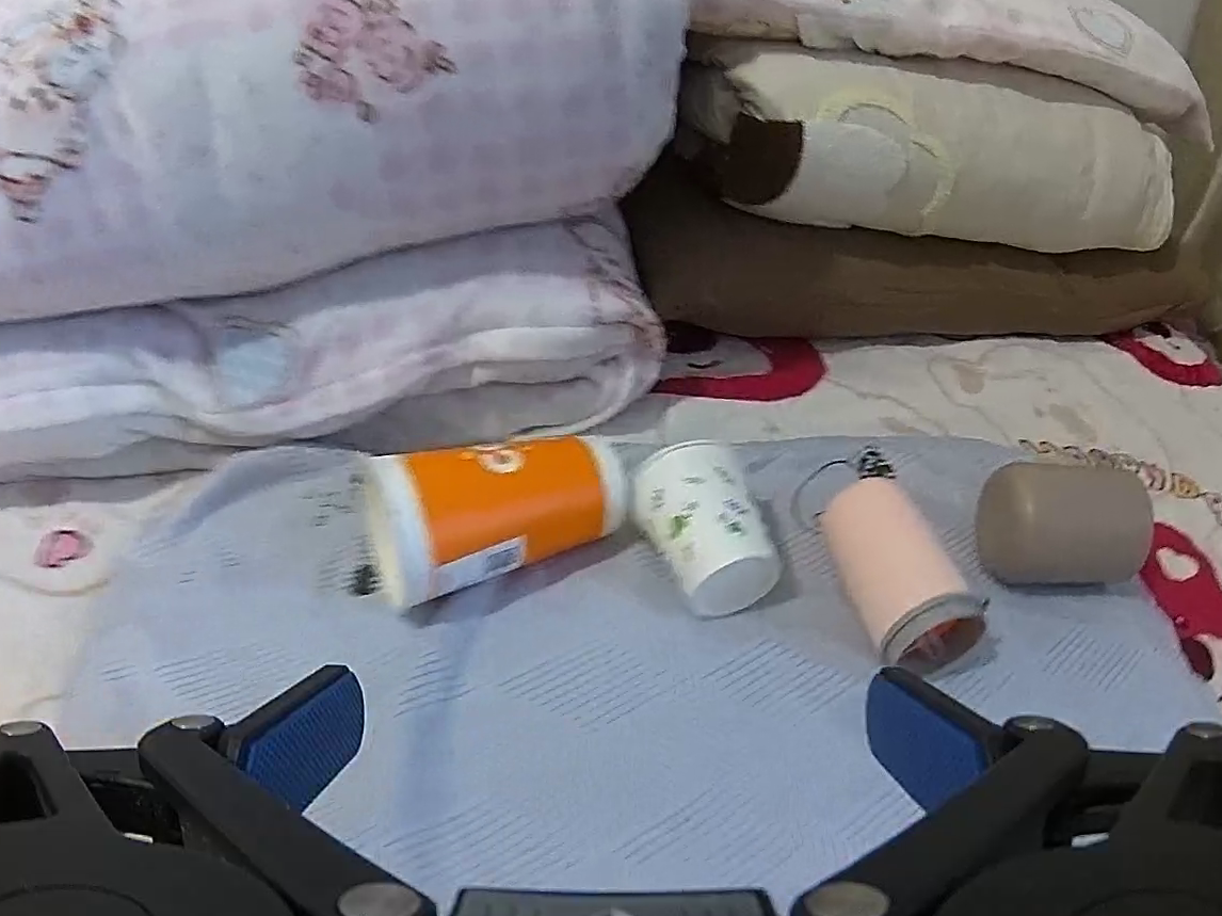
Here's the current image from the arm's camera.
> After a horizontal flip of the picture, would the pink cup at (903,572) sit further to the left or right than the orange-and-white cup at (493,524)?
left
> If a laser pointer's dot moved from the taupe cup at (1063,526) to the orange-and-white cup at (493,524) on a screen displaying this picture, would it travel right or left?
left
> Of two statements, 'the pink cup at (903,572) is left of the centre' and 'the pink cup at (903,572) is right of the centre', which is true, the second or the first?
the second
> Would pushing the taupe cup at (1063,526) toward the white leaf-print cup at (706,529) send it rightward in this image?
no
